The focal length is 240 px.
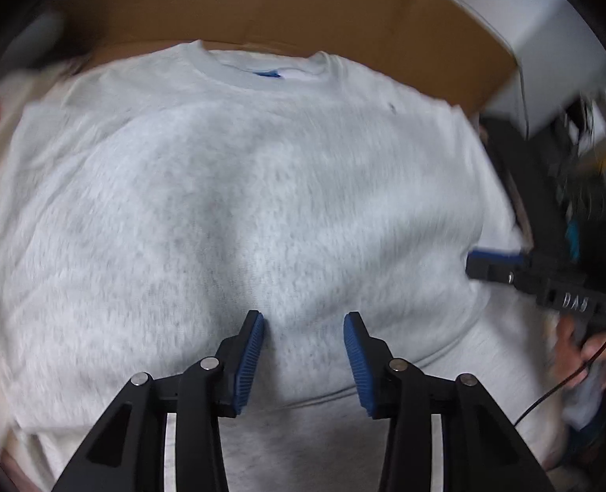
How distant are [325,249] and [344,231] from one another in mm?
19

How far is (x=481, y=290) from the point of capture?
16.8 cm

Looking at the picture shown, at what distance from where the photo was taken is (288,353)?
116 millimetres

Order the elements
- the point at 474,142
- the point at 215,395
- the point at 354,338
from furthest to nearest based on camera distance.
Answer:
the point at 474,142 → the point at 354,338 → the point at 215,395

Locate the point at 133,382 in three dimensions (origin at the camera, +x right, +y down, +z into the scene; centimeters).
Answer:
(-5.8, 4.6, 5.8)

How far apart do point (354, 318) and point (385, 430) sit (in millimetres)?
89

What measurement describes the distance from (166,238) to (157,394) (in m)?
0.08

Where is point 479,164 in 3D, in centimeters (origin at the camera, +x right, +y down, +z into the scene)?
(25.6, -12.3, 27.0)

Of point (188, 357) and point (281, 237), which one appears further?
point (281, 237)

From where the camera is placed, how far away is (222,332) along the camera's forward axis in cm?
10.8

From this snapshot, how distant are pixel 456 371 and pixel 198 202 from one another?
0.680 ft

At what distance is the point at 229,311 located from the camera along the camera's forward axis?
0.375 feet

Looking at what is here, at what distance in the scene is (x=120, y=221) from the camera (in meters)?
0.11

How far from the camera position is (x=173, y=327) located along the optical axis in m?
0.10

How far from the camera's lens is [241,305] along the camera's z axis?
11.9 cm

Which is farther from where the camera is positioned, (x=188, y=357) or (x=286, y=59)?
(x=286, y=59)

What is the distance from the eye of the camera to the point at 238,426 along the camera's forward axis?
0.10 metres

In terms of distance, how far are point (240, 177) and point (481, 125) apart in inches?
17.09

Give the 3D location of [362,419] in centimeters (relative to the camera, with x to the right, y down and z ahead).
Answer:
(3.6, 10.4, 11.6)

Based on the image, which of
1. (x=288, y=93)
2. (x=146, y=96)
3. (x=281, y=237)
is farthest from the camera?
(x=288, y=93)

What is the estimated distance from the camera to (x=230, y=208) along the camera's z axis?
138 mm

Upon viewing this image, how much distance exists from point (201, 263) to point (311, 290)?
58 millimetres

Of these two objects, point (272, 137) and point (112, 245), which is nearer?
point (112, 245)
